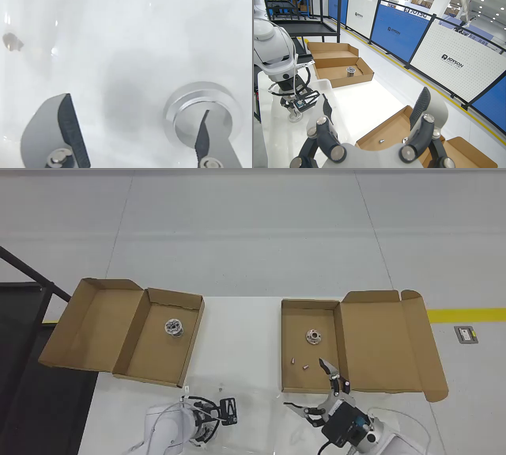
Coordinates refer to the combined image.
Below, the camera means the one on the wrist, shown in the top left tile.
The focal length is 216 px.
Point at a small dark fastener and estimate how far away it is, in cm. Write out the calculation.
Pixel: (12, 41)
Opposite edges: (3, 34), (20, 50)
Size in pixels = √((20 − 3)² + (50 − 34)²) = 23 px
True size ≈ 1.4 cm
Depth = focal length × true size ÷ size in pixels = 216 × 1.4 ÷ 23 = 13.1 cm
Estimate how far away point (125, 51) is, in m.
0.13
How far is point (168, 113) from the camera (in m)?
0.14
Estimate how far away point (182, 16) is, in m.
0.12
